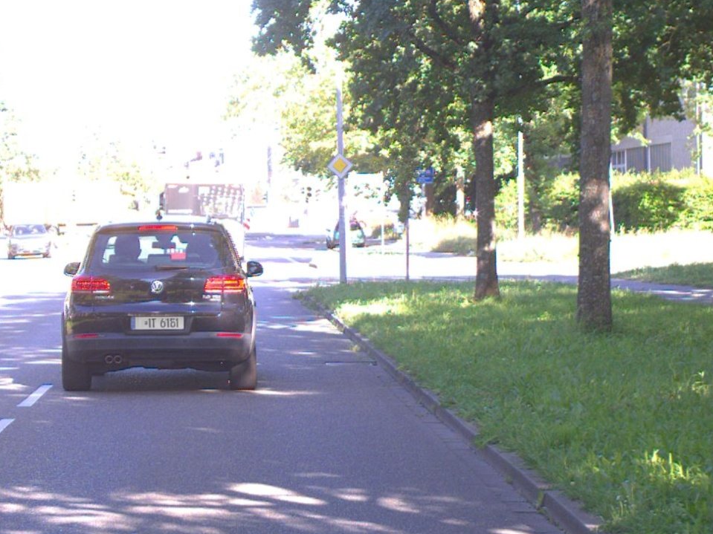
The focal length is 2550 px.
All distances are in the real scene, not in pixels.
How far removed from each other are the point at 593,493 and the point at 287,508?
1681 mm

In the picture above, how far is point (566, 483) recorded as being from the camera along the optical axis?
14.4 meters

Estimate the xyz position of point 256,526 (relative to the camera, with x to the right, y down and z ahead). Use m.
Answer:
(-0.51, 1.32, 12.96)

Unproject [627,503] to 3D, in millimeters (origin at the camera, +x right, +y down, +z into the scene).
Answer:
(1342, 1167, 12711)

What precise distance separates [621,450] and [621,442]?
39cm

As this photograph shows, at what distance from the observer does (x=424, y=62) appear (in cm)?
3927

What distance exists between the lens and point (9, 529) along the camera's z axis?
42.0 feet

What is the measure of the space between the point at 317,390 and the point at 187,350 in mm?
1581

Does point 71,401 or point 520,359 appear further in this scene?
point 520,359

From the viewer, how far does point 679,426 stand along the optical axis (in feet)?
53.3

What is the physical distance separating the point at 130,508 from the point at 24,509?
0.57 metres

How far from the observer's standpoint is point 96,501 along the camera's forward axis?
1413 centimetres

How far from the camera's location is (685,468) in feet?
44.8

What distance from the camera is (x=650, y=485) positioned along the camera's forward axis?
1314cm

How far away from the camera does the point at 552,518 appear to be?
532 inches

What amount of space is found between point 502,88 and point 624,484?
28.0 m

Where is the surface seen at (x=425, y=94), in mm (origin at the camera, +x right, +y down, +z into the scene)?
(1122, -2773, 41349)

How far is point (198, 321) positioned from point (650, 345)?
578 cm

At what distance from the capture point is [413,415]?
20.7m
